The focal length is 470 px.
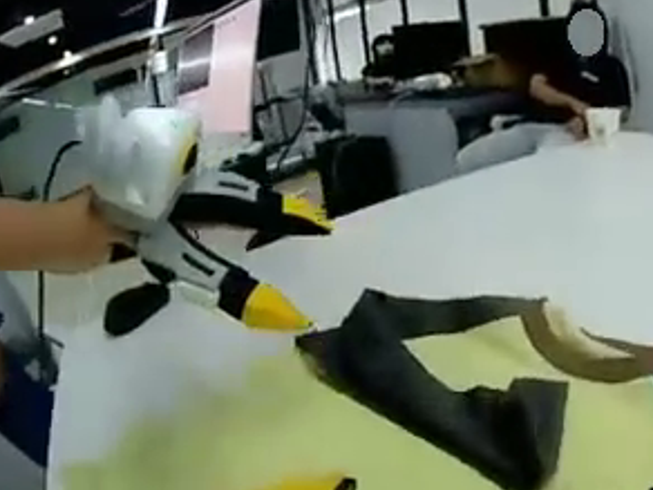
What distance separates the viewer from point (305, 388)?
13.91 inches

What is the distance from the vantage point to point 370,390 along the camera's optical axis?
0.323 meters

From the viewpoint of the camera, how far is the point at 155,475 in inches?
11.97

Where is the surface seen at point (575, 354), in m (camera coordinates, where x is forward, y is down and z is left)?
(0.291, 0.078, -0.171)

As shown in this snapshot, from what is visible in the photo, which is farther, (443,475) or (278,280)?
(278,280)

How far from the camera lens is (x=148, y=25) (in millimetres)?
5149

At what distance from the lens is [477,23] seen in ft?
12.396

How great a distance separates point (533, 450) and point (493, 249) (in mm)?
307

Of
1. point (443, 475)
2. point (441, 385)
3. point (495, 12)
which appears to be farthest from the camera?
point (495, 12)

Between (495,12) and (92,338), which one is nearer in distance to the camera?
(92,338)

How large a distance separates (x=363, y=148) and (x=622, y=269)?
7.614 ft

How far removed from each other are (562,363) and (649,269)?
7.21 inches

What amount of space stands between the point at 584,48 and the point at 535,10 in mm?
1777

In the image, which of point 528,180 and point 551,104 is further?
point 551,104

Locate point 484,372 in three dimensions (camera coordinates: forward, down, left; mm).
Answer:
(311, 90, -108)

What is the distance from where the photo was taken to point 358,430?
0.295 m

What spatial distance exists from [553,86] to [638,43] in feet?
2.302

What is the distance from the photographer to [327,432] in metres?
0.303

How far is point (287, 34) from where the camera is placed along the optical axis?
8.493ft

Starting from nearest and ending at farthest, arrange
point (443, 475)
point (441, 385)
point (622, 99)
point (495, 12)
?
point (443, 475) → point (441, 385) → point (622, 99) → point (495, 12)

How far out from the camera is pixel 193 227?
1.192 ft

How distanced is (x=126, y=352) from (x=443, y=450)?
38.7cm

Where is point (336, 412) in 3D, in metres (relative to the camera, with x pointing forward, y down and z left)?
(0.319, 0.116, -0.003)
